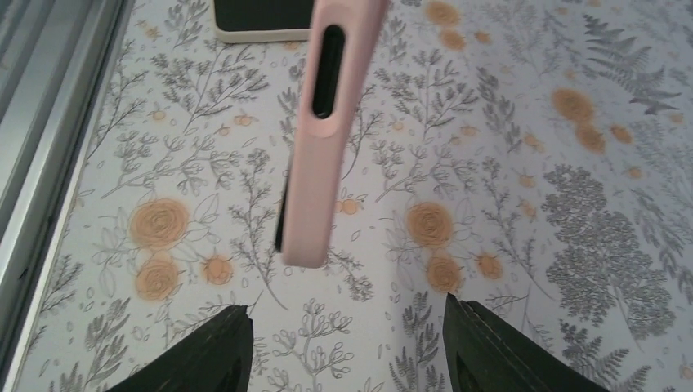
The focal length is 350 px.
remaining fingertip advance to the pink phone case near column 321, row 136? 0.5 centimeters in the pointing direction.
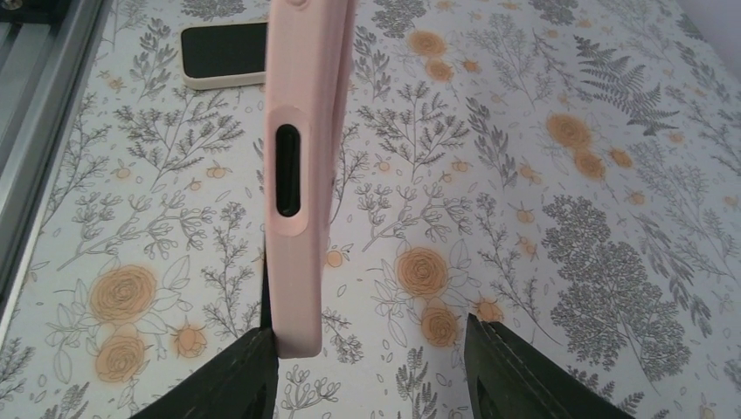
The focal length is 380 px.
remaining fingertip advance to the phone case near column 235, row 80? 27.6 centimeters in the pointing direction.
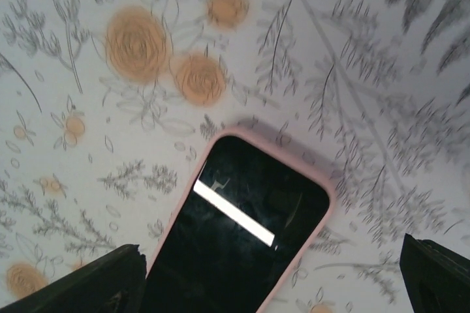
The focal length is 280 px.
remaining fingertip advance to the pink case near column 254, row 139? 7.4 centimeters in the pointing direction.
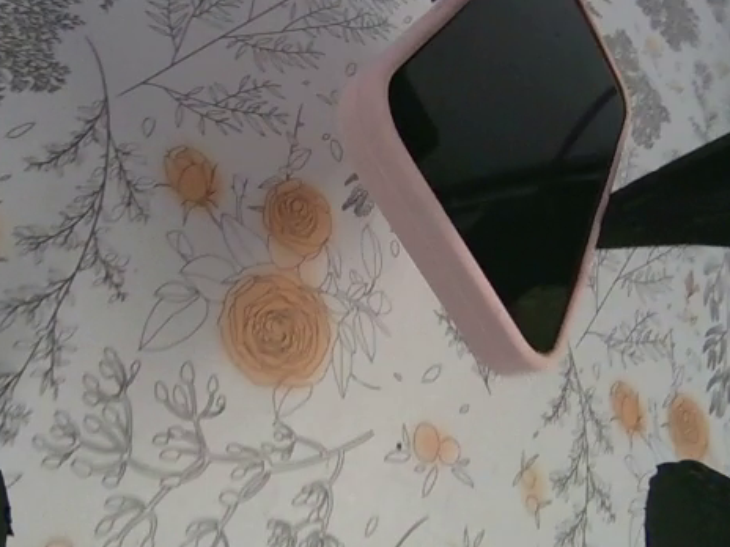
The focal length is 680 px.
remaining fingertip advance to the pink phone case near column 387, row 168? 5.0 centimeters in the pointing direction.
